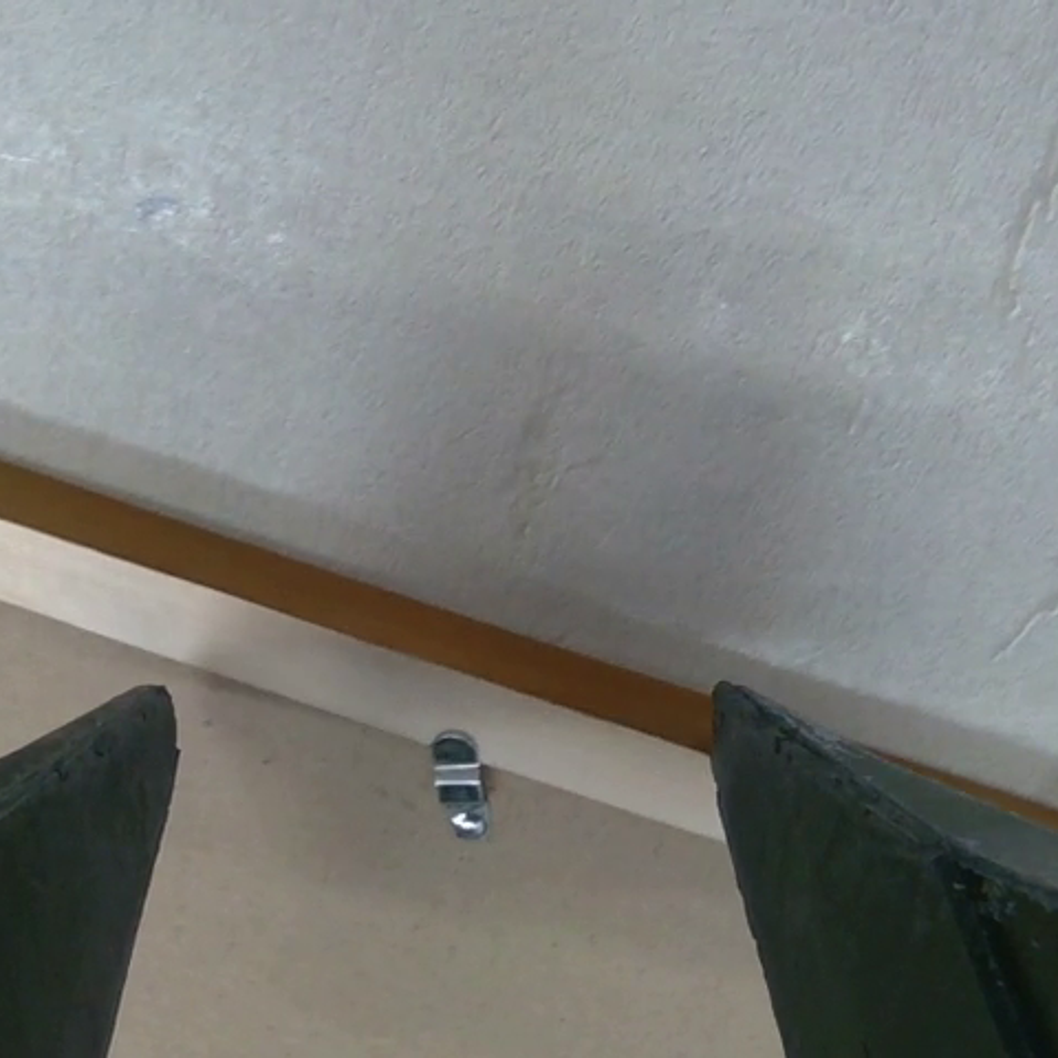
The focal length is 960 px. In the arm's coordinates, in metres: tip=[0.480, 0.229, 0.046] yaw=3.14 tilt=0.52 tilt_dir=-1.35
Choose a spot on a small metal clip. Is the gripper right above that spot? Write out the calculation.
Small metal clip: at (452, 750)
Spot straight below the gripper: (450, 684)
Offset right in the image ≈ 0.000 m
Offset up in the image ≈ -0.014 m
Image right, in the arm's axes = (cos(yaw), sin(yaw)) = (cos(3.14), sin(3.14)) = (-1.000, 0.002)
Image up, in the arm's axes = (-sin(yaw), cos(yaw)) = (-0.002, -1.000)
Move = offset right × image right + offset up × image up = 0.000 × (-1.000, 0.002) + (-0.014) × (-0.002, -1.000) = (0.000, 0.014) m
Target = tip + move = (0.480, 0.229) + (0.000, 0.014) = (0.480, 0.243) m
Distance to move = √(0.000² + 0.014²) = 0.014 m
Lined up (within 0.02 m)? 0.014 < 0.02, so yes
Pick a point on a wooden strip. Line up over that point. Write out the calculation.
Wooden strip: at (29, 501)
Spot straight below the gripper: (450, 684)
Offset right in the image ≈ -0.072 m
Offset up in the image ≈ 0.028 m
Image right, in the arm's axes = (cos(yaw), sin(yaw)) = (cos(3.14), sin(3.14)) = (-1.000, 0.002)
Image up, in the arm's axes = (-sin(yaw), cos(yaw)) = (-0.002, -1.000)
Move = offset right × image right + offset up × image up = -0.072 × (-1.000, 0.002) + 0.028 × (-0.002, -1.000) = (0.072, -0.028) m
Target = tip + move = (0.480, 0.229) + (0.072, -0.028) = (0.552, 0.201) m
Distance to move = √(0.072² + (-0.028)²) = 0.077 m
Lined up to begin with (within 0.02 m)? 0.077 ≥ 0.02, so no
